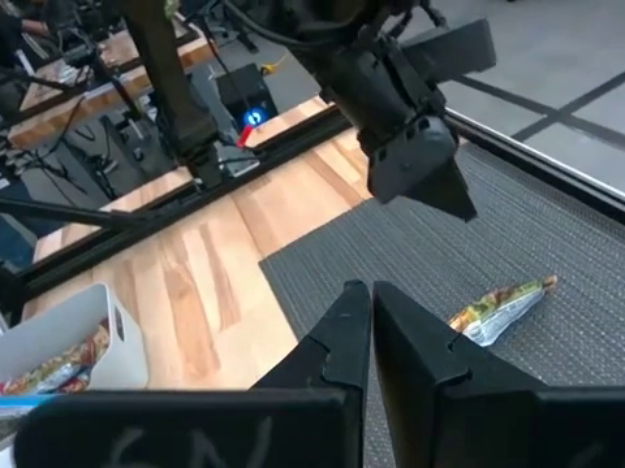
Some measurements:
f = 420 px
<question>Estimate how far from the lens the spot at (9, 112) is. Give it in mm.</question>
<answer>1573mm</answer>
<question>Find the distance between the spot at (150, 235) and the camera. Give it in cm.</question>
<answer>73.1cm</answer>
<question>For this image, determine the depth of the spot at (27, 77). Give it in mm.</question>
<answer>1578mm</answer>
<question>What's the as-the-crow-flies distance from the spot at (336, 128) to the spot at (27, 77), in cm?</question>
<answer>139.5cm</answer>
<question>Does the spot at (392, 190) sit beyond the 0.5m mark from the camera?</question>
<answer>Nope</answer>
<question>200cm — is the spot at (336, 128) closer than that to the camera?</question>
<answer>Yep</answer>
